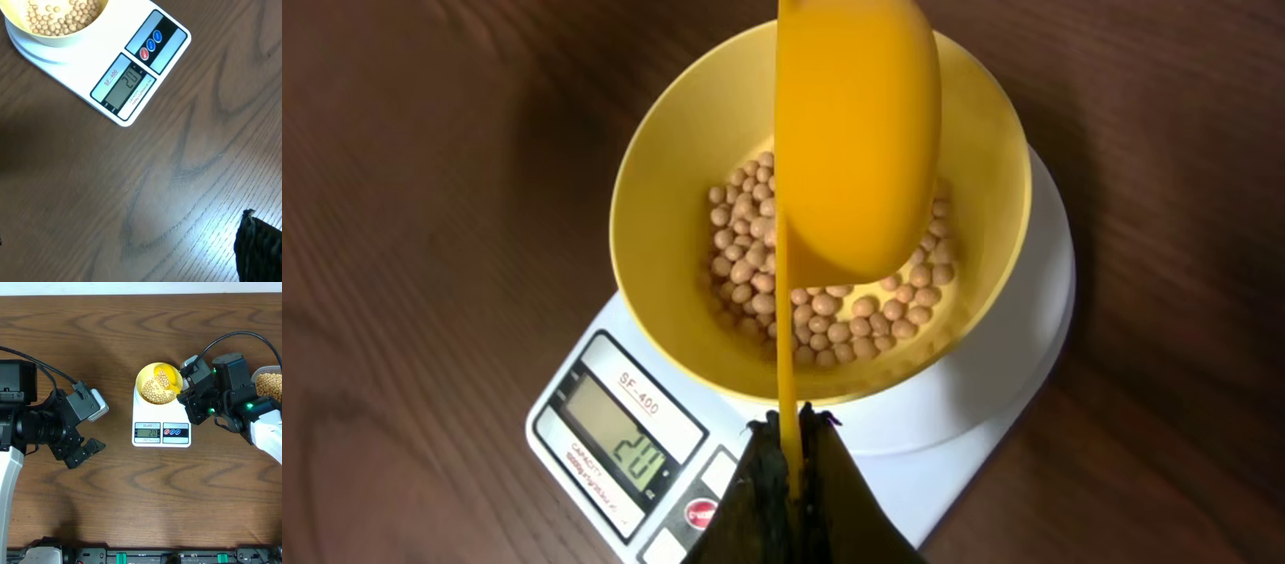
what in-plane offset gets the end effector aligned with the bowl near x=54, y=15 in the wrist cam view
[cm] Use a full sentence.
Relative to where the gripper currently aims, the bowl near x=54, y=15 lies 7.1 centimetres left and 7.3 centimetres up.
Along the line the hand is pointing, how far ahead of the fingertips does the bowl near x=54, y=15 lie? [cm] Use a full sentence.
Measured along the approach axis, the fingertips are short of the bowl near x=54, y=15 by 24.2 centimetres.
